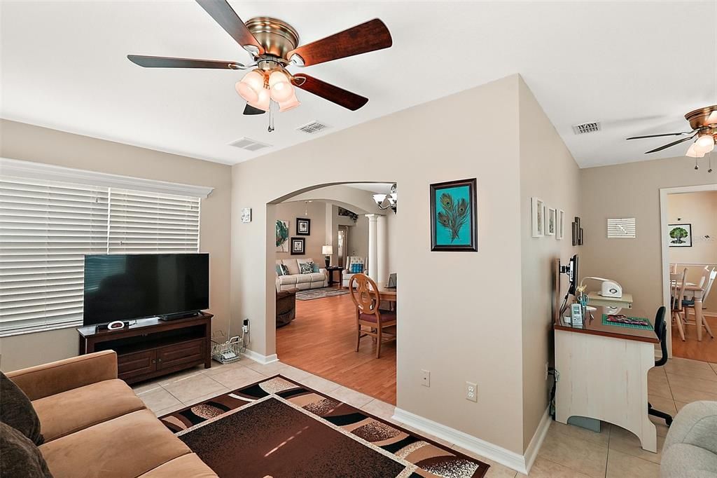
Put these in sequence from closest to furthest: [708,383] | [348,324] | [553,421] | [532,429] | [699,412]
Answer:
1. [699,412]
2. [532,429]
3. [553,421]
4. [708,383]
5. [348,324]

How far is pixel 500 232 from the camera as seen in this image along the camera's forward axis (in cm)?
224

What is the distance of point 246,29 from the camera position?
4.47ft

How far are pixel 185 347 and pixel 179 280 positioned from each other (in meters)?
0.77

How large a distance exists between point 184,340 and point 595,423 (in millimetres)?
4075

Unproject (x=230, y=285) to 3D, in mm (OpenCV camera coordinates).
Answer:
(-1825, 661, 4590)

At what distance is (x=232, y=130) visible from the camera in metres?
3.28

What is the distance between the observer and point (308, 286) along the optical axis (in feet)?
33.5

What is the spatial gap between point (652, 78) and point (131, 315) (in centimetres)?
497

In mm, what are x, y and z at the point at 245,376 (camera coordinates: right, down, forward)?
(-1281, 1551, 3660)

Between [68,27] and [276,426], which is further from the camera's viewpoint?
[276,426]

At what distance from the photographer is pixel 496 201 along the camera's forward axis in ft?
7.42

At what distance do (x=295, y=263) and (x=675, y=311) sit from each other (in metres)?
8.67

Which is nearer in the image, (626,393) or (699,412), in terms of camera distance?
(699,412)

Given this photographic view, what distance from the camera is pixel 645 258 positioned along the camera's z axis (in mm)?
4434

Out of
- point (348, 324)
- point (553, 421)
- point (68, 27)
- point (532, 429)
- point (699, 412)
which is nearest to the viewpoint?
point (699, 412)

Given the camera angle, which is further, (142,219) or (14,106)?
(142,219)

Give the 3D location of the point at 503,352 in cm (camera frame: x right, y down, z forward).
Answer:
(100, 78, 222)

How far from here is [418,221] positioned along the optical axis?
105 inches

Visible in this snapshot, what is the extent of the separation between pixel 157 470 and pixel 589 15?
2.93 m

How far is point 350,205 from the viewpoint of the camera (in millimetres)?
7219

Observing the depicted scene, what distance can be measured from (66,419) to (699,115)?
4.93 meters

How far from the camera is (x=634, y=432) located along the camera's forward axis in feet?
7.91
